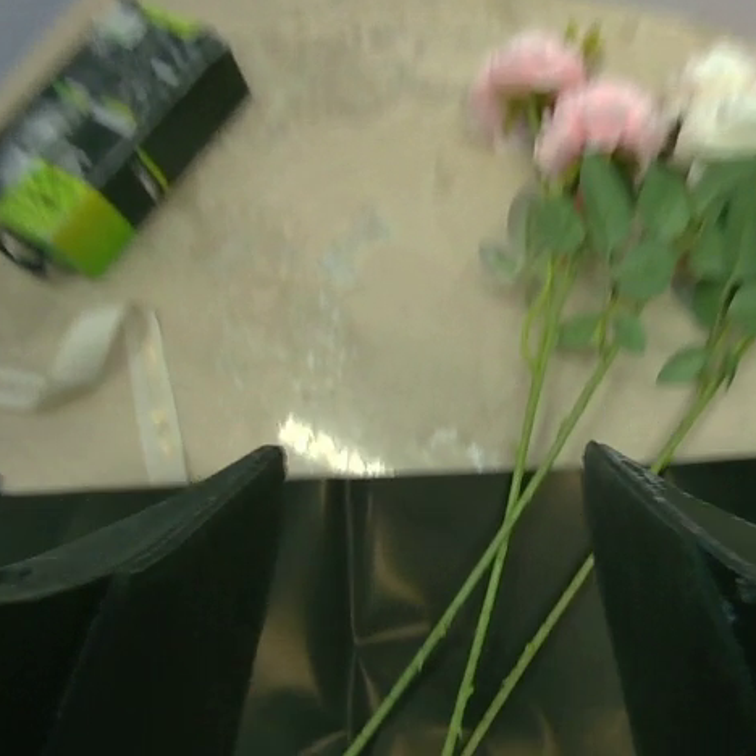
Going straight from the green-and-black box at (89, 154) to the pink rose at (606, 117) covers 322 mm.
Measured across, the green-and-black box comes to 106 mm.
End to end, the green-and-black box spans about 188 mm.
Along the camera's viewing axis, the pink rose at (606, 117) is 359 mm out.
The green-and-black box is at a depth of 403 mm.
